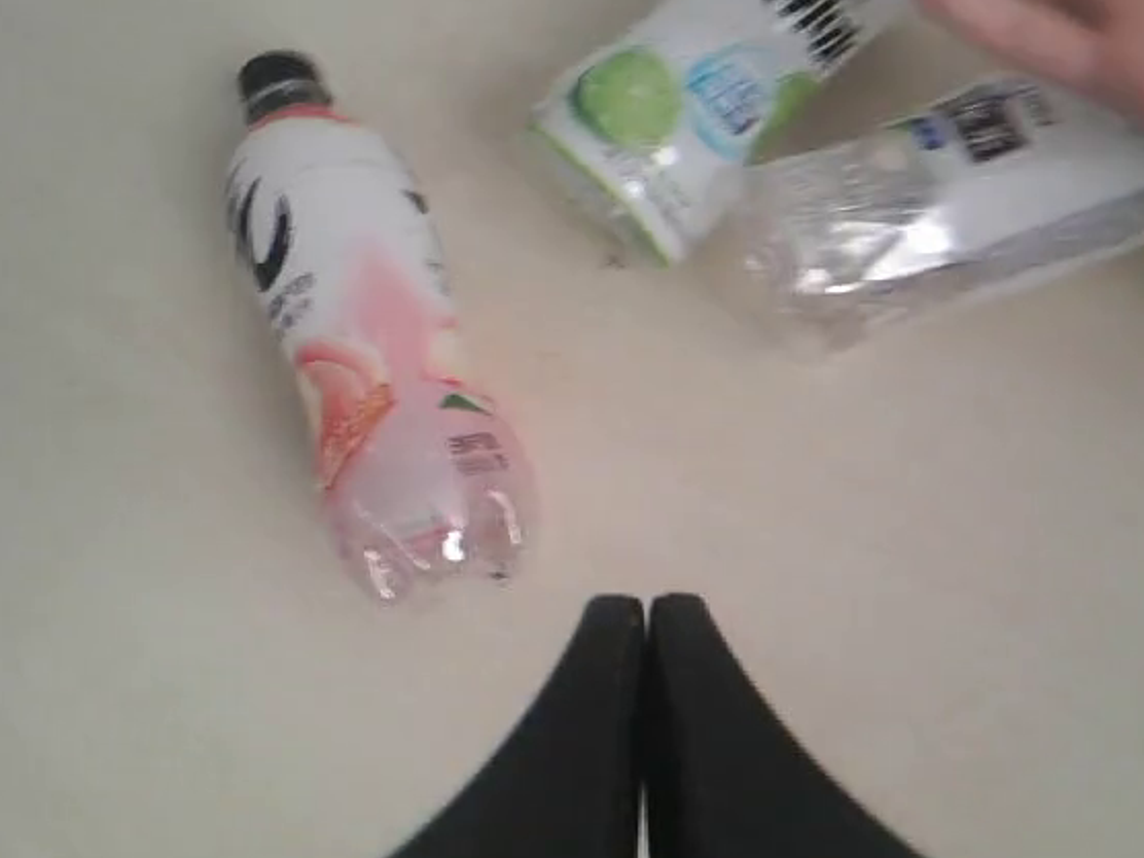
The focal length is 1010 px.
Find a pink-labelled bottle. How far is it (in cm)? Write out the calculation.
Location: (426, 494)
Edges: (285, 353), (447, 292)
Apparent span = √((447 - 285)² + (353 - 292)²) = 173 px
Actual span ≈ 5.6 cm
Distance from the camera = focal length × actual span / apparent span = 1010 × 5.6 / 173 = 32.7 cm
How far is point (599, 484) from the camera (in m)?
0.36
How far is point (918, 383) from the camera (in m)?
0.34
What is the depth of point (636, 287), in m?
0.38
